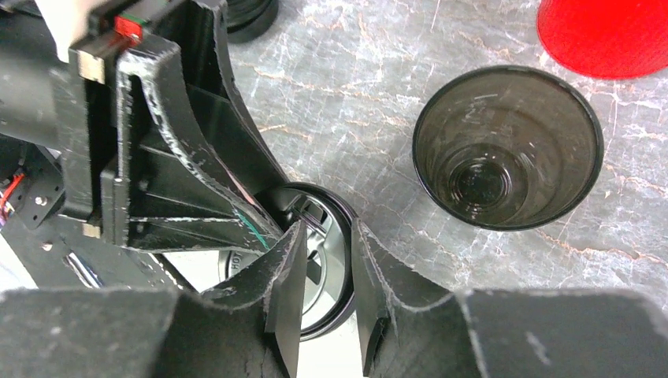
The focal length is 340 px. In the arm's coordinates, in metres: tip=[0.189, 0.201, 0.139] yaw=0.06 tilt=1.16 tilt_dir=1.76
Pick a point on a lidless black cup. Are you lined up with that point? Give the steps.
Lidless black cup: pixel (509, 135)
Going straight down, the gripper lands at: (343, 235)
Offset right in the image: about 0.101 m
Offset up in the image: about 0.074 m
Image right, in the arm's axes = (cos(yaw), sin(yaw)) = (cos(0.06), sin(0.06)) = (0.998, 0.060)
Image up, in the arm's axes = (-sin(yaw), cos(yaw)) = (-0.060, 0.998)
Move = offset right * image right + offset up * image up = 0.101 * (0.998, 0.060) + 0.074 * (-0.060, 0.998) = (0.096, 0.080) m
Target = tip + move = (0.189, 0.201) + (0.096, 0.080) = (0.285, 0.281) m
Length of the move = sqrt(0.096^2 + 0.080^2) = 0.125 m
Lined up (within 0.02 m)? 0.125 >= 0.02, so no
